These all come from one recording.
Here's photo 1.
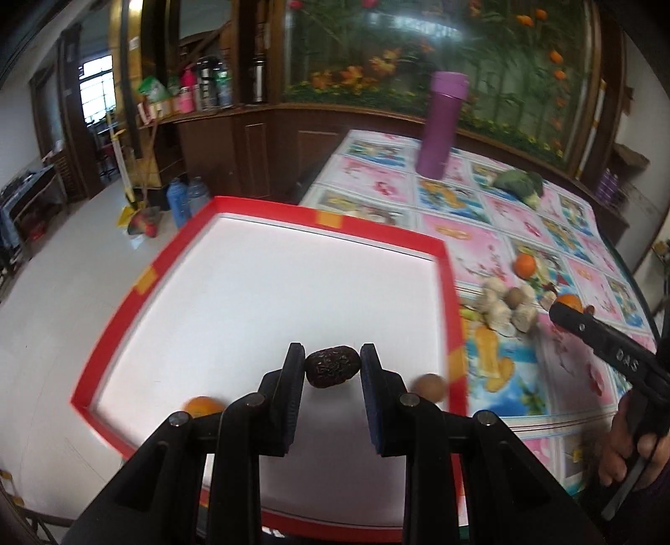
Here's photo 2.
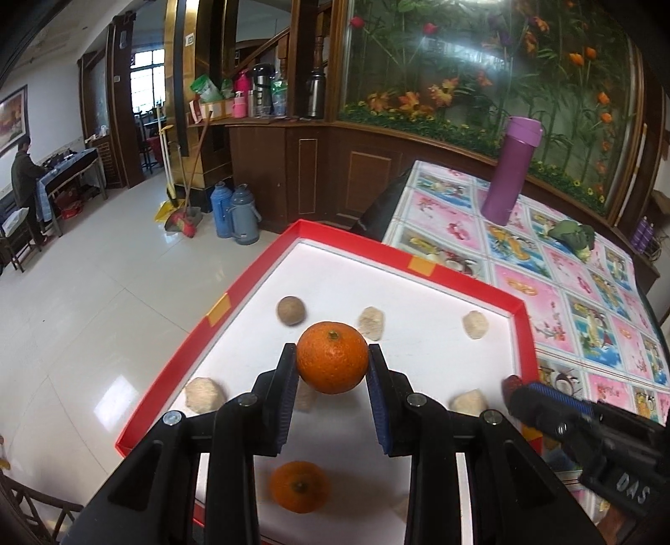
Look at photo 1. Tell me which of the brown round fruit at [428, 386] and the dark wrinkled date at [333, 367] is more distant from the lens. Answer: the brown round fruit
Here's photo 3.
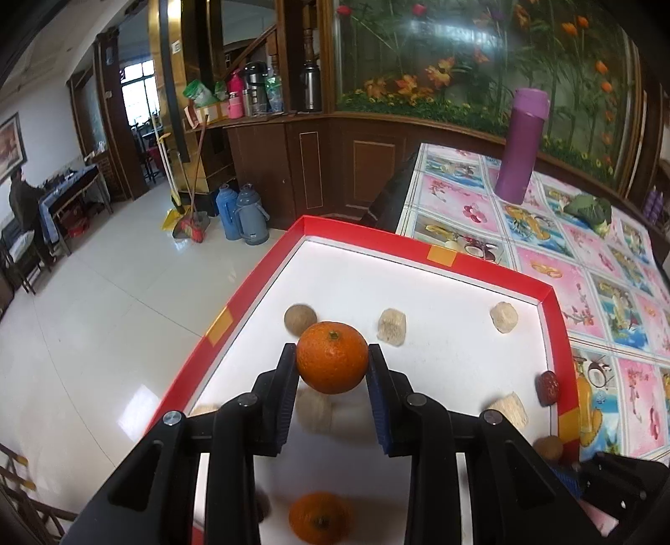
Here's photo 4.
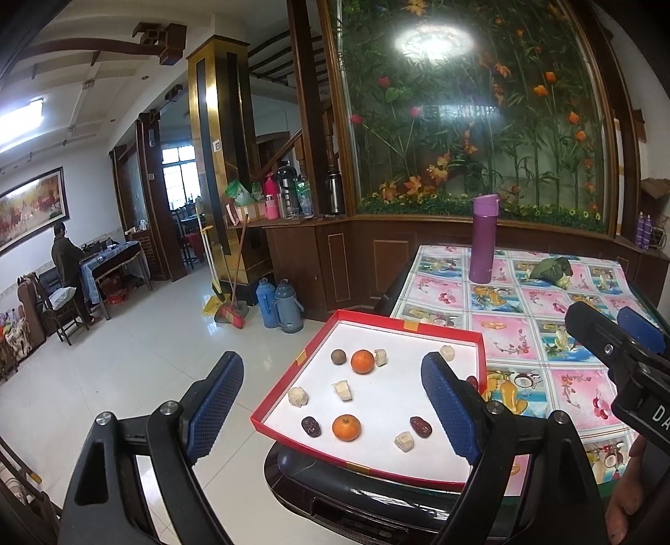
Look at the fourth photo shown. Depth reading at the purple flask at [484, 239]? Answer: 538 mm
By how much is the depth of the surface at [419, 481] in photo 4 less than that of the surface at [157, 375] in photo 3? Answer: 760 mm
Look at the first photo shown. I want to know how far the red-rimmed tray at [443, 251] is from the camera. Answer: 249 mm
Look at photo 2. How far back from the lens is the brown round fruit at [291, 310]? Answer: 190 mm
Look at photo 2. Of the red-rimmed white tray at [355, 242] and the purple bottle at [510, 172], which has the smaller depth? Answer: the red-rimmed white tray
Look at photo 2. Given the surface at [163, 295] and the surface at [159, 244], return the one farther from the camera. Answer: the surface at [159, 244]
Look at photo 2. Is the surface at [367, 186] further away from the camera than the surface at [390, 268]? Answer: yes
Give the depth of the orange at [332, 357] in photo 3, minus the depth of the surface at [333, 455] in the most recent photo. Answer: -141 mm
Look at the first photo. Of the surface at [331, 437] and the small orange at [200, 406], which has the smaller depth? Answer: the small orange at [200, 406]
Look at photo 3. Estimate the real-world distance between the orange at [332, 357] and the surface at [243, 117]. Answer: 1682 mm
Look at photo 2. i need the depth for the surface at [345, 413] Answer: 155 mm
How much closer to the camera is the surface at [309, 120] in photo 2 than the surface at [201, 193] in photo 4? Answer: 792 mm
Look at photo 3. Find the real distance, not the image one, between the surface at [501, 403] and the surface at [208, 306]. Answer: 1350 mm
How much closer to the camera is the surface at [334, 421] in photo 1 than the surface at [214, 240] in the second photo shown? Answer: 1465 mm
